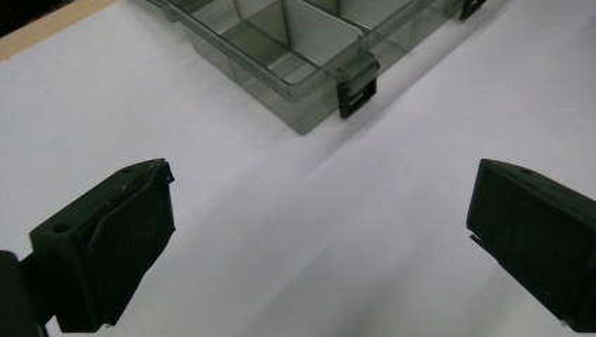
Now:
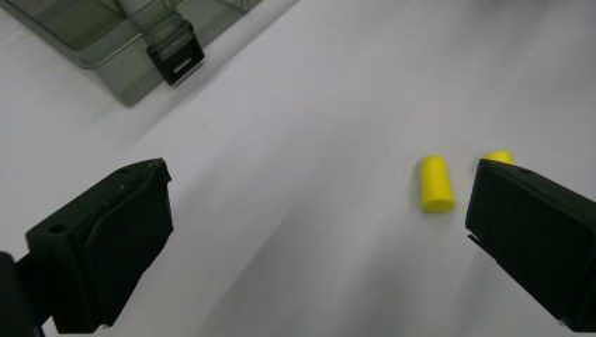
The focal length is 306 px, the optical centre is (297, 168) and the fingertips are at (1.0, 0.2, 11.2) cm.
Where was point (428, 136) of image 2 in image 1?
out of view
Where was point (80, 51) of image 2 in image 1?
[294, 86]
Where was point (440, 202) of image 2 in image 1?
out of view
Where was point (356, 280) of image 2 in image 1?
out of view
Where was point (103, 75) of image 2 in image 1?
[299, 107]
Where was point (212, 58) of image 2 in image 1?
[380, 94]
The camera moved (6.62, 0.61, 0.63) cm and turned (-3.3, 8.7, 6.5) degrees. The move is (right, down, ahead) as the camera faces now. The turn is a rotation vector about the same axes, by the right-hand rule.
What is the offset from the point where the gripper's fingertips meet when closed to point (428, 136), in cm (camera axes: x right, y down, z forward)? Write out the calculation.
Match in image 1: out of view, so can't triangulate
Depth by eye ~ 14.8 cm
Right of the camera = (x - centre x) * depth / focal length = (428 - 297) * 14.8 / 306 = 6.3 cm
Down from the camera = (y - centre y) * depth / focal length = (136 - 168) * 14.8 / 306 = -1.5 cm
From the fingertips = (right, down, depth) - fingertips = (6.3, -1.5, 14.8) - (1.0, 0.2, 11.2) = (5.3, -1.7, 3.6) cm
Would the fingertips close on that exact spot? no
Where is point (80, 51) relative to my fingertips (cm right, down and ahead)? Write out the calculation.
Match in image 1: (294, 86)
Lens distortion: small
With the camera's turn undone = (294, 86) rotated by (3.3, -8.7, -6.5) degrees = (236, 69)
Parallax in x = 236 - 80 = 156 px
Pixels from centre = 236 - 297 = -61 px
Depth = (focal length * move right - pixels from centre * move ahead) / parallax = (306 * 6.62 - (-61) * 0.63) / 156 = (2025.72 - (-38.43)) / 156 = 2064.15 / 156 = 13.2 cm
Right of the camera = (x - centre x) * depth / focal length = (80 - 297) * 13.2 / 306 = -9.4 cm
Down from the camera = (y - centre y) * depth / focal length = (51 - 168) * 13.2 / 306 = -5.0 cm
From the fingertips = (right, down, depth) - fingertips = (-9.4, -5.0, 13.2) - (1.0, 0.2, 11.2) = (-10.4, -5.2, 2.0) cm
Would the fingertips close on that exact spot? no
